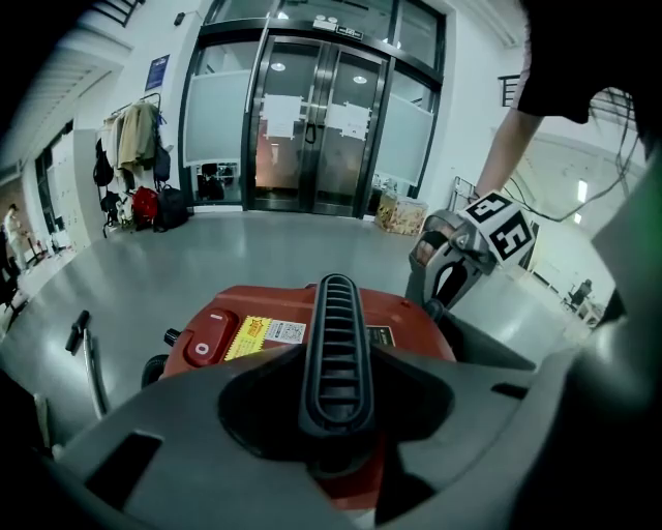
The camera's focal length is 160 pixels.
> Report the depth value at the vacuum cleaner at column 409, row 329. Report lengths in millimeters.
Approx. 134 mm.
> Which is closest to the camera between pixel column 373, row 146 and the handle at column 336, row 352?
The handle at column 336, row 352.
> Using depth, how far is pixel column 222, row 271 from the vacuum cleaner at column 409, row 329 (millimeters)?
Approx. 1031 mm.
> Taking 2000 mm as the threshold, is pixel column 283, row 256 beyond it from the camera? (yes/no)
No.
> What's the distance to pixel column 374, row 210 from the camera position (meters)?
Approx. 2.395 m.
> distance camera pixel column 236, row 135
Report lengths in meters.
Approx. 1.411 m.
